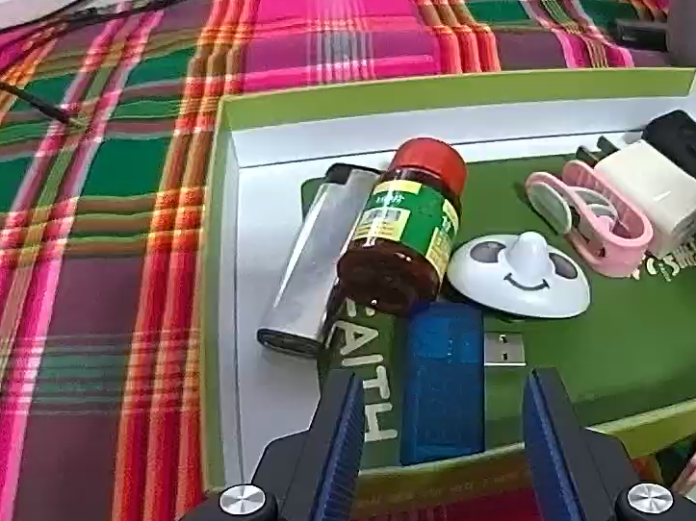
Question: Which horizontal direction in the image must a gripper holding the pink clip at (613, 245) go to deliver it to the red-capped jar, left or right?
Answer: left

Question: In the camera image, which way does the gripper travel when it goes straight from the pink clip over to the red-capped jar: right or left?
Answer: left

